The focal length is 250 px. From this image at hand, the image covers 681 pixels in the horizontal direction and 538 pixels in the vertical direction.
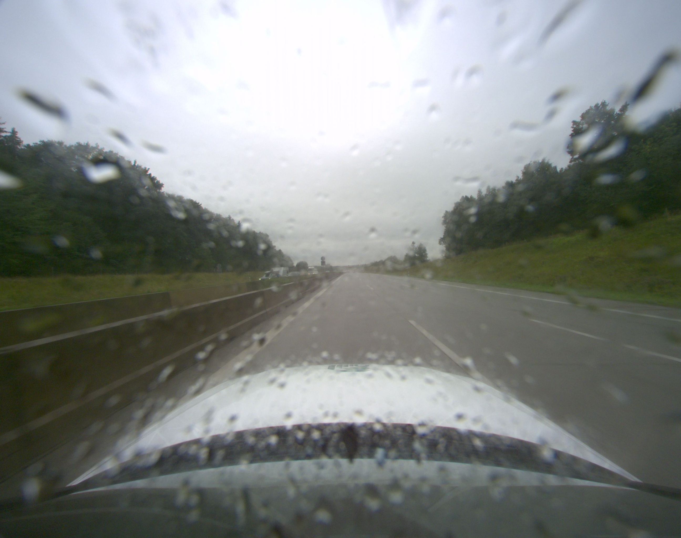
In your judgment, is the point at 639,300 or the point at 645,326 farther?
the point at 639,300

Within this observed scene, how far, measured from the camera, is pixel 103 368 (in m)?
2.77

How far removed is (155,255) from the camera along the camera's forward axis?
54027mm

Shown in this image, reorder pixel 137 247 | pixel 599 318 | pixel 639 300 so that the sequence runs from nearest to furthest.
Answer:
pixel 599 318
pixel 639 300
pixel 137 247

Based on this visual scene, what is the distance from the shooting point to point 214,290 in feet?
34.9

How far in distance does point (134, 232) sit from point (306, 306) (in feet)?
184

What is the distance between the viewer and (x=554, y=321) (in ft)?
23.0

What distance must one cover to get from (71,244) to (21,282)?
1786 centimetres

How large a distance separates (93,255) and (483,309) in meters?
52.7

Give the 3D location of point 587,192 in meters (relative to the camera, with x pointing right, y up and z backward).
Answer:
(31.51, 9.56, -33.17)

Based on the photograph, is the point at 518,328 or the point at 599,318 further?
the point at 599,318

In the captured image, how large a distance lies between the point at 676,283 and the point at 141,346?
21.2 meters

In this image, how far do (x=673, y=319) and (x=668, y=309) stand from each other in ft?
7.72

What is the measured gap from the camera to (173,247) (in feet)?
180

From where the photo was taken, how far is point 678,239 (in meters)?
16.3

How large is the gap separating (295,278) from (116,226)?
182 feet

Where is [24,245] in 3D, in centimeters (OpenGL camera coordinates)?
(-3858, 265, -3061)

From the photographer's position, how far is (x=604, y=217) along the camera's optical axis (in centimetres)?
3094

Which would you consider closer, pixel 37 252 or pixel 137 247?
pixel 37 252

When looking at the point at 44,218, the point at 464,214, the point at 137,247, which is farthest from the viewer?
the point at 464,214

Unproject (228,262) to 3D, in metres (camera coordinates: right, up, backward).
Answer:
(-36.21, 1.67, -79.12)

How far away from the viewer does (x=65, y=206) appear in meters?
41.5

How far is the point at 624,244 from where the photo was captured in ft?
63.6
